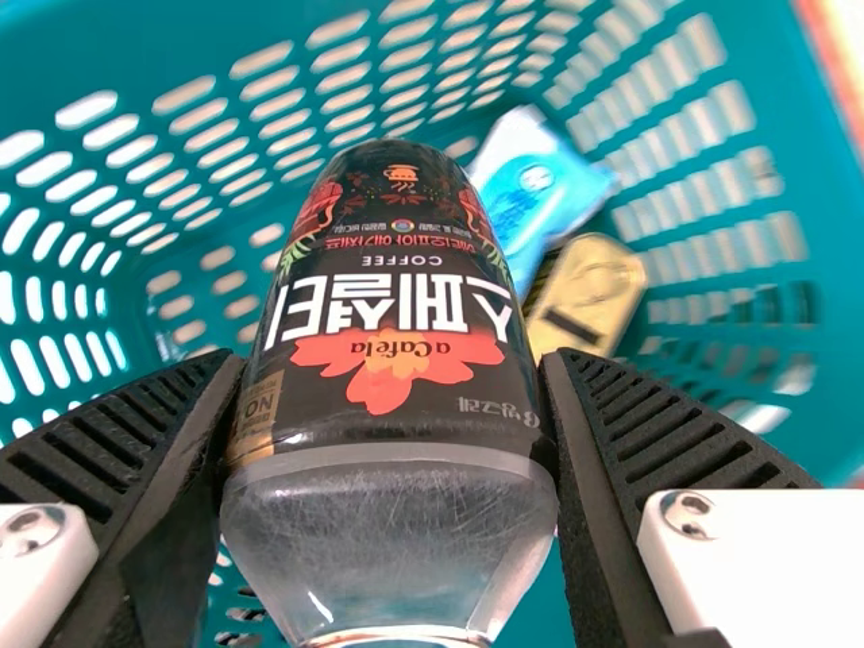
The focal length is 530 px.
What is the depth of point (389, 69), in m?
0.258
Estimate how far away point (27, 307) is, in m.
0.244
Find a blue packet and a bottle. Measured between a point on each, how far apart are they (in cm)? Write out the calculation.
Blue packet: at (537, 189), depth ≈ 31.7 cm
Bottle: at (392, 502), depth ≈ 8.4 cm
Difference in the image plane ≈ 12.7 cm
Depth difference = 31.7 − 8.4 = 23.3 cm
Straight-line distance = √(difference in the image plane² + depth difference²) = √(12.7² + 23.3²) = 26.5 cm
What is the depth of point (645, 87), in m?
0.287
